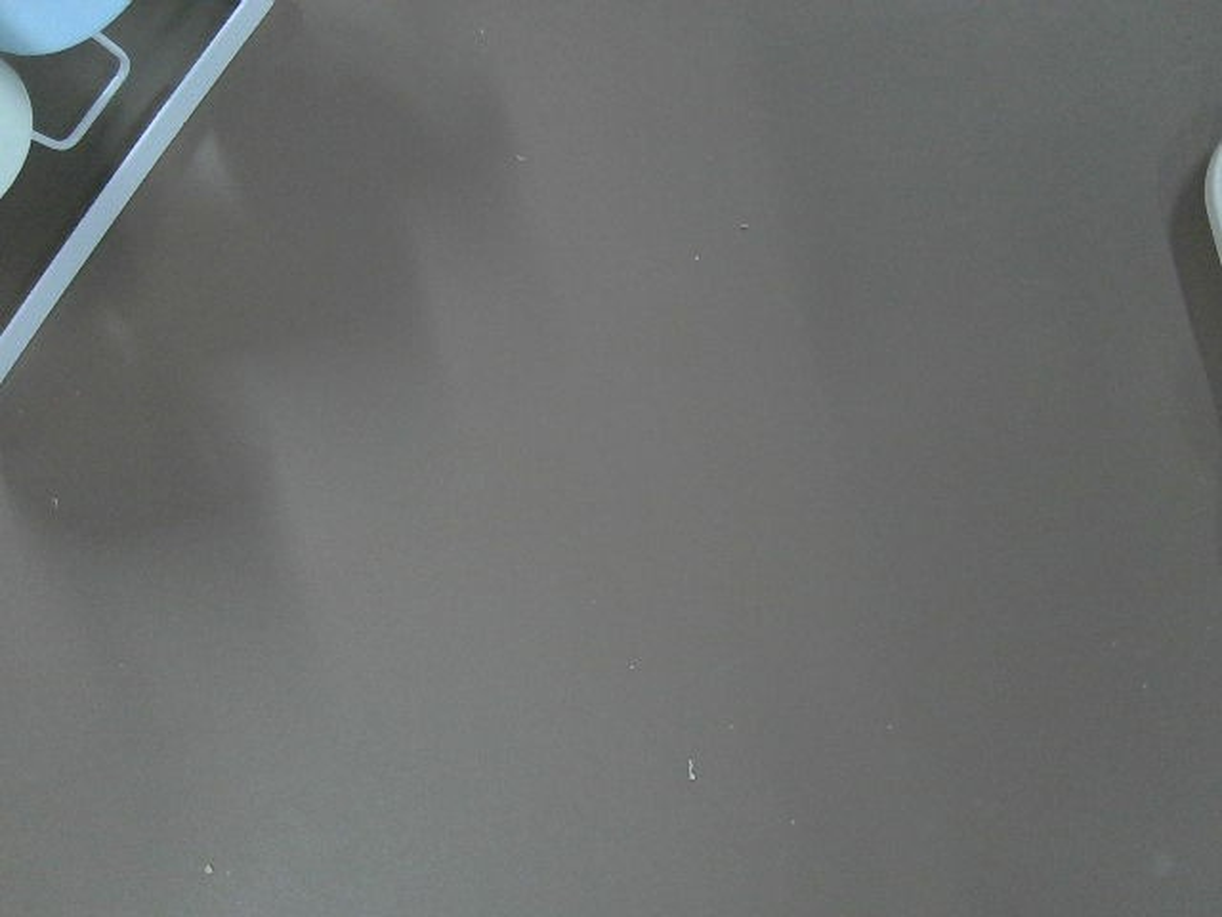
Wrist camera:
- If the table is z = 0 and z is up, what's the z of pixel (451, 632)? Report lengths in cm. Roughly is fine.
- 0 cm.
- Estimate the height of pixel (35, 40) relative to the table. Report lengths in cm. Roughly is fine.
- 9 cm.
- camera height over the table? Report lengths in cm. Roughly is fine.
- 34 cm.
